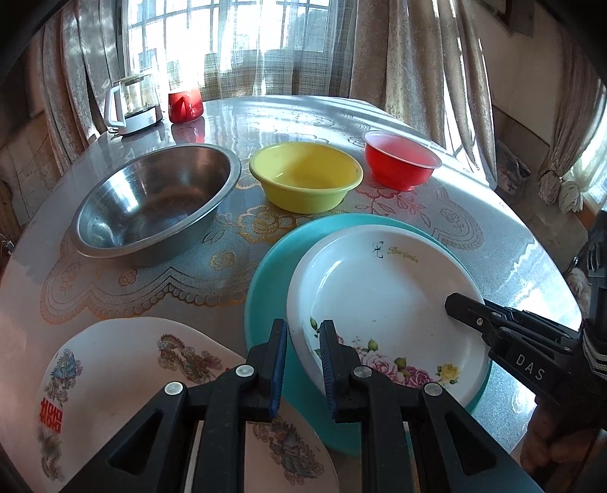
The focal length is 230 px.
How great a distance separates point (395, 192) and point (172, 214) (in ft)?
0.888

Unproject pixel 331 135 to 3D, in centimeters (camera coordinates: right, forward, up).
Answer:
(5.6, 39.3, 24.7)

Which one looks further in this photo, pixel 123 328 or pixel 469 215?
pixel 469 215

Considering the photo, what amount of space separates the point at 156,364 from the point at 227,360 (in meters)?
0.045

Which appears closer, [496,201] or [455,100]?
[496,201]

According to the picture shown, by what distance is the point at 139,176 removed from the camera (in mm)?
202

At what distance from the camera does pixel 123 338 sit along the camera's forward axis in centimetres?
10.1

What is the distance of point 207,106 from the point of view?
0.537 meters

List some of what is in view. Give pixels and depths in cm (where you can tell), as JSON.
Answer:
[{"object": "steel bowl", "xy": [152, 197], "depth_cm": 21.8}, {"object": "larger teal plate", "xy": [266, 296], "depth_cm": 15.5}, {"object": "white rose-pattern plate", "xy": [383, 300], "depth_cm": 16.5}, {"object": "red mug", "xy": [184, 105], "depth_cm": 39.0}, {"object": "red bowl", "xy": [402, 159]}, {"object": "glass kettle", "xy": [133, 106]}]

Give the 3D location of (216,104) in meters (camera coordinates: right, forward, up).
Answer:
(-0.258, 0.546, 0.482)

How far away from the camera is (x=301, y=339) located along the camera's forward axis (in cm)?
11.8

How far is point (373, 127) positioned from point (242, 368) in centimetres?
57.5

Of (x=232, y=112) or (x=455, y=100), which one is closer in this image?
(x=232, y=112)

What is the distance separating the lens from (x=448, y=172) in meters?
0.364

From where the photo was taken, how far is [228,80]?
735mm

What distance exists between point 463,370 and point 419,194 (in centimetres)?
24.5

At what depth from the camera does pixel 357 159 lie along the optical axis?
33.1cm

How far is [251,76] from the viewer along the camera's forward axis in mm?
732
